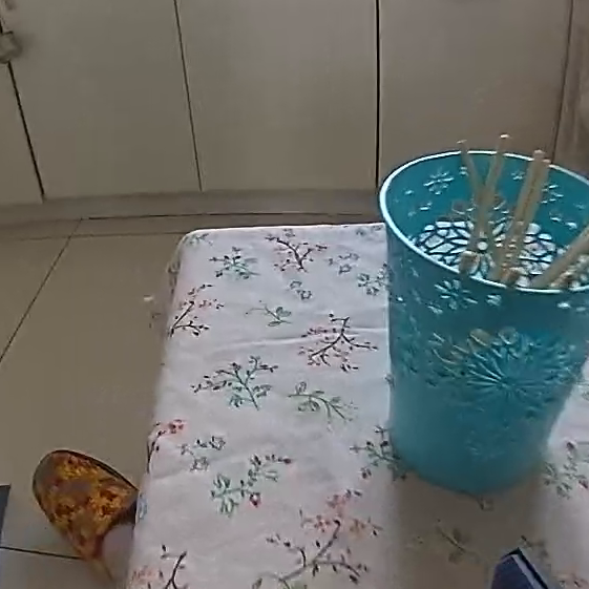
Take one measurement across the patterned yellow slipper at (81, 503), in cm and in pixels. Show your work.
Physical size ≈ 10.3 cm
Edges: (62, 535), (106, 464)
Size in the image = √((106 − 62)² + (535 − 464)²) = 84 px
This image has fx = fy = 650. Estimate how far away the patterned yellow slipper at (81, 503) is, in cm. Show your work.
Depth = focal length × physical size ÷ size in the image = 650 × 10.3 ÷ 84 = 79.7 cm
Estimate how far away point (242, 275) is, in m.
0.51
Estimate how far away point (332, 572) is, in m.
0.33
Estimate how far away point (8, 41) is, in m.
1.12
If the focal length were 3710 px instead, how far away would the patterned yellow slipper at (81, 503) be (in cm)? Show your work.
Depth = focal length × physical size ÷ size in the image = 3710 × 10.3 ÷ 84 = 454.9 cm
